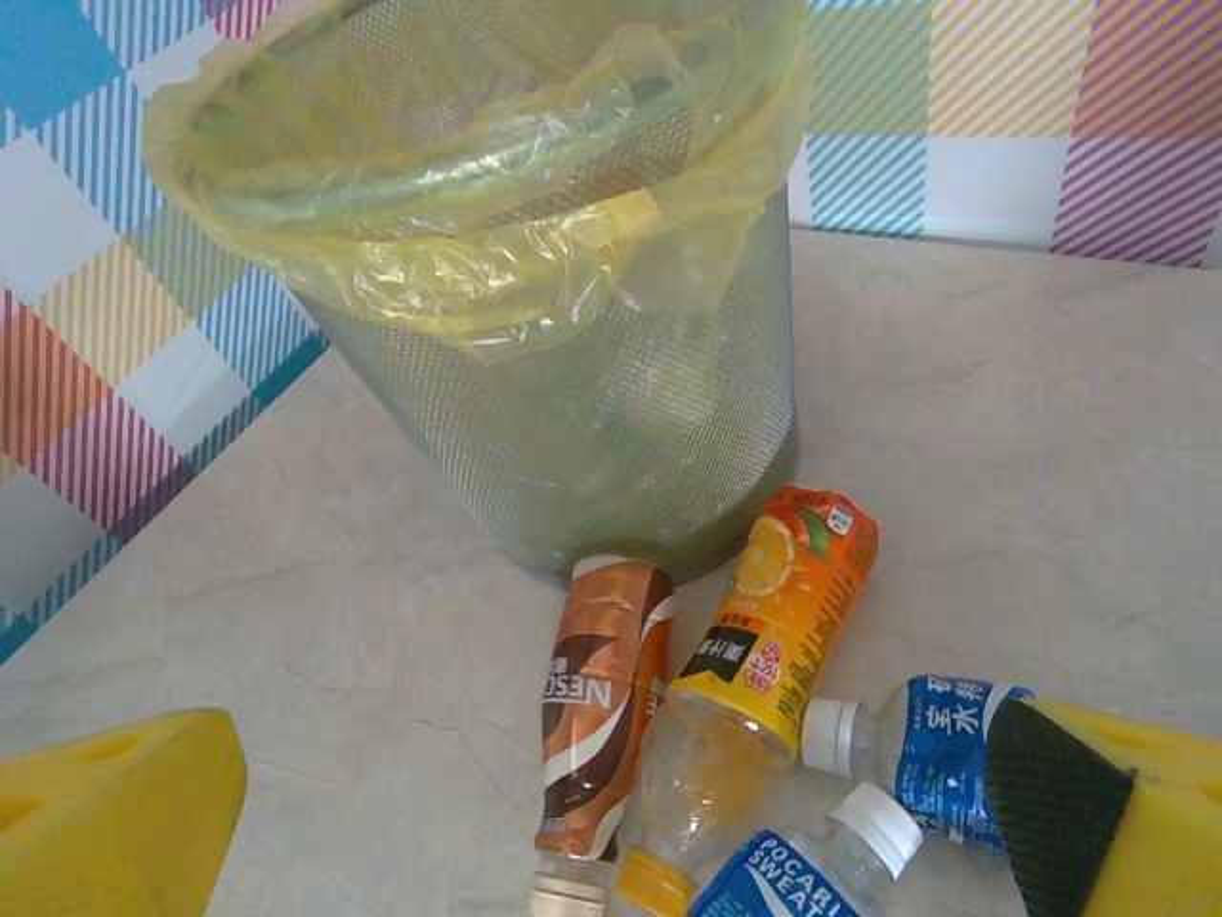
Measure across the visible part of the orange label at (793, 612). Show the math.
True size ≈ 5.4 cm
Opposite edges: (732, 581), (837, 635)
Size in pixels = √((837 − 732)² + (635 − 581)²) = 118 px
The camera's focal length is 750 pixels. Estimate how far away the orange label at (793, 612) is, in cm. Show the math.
Distance = focal length × true size ÷ size in pixels = 750 × 5.4 ÷ 118 = 34.3 cm
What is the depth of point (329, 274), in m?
0.250
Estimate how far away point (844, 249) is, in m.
0.586
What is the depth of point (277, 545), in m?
0.548
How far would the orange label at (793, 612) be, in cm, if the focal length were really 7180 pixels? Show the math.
Distance = focal length × true size ÷ size in pixels = 7180 × 5.4 ÷ 118 = 328.6 cm
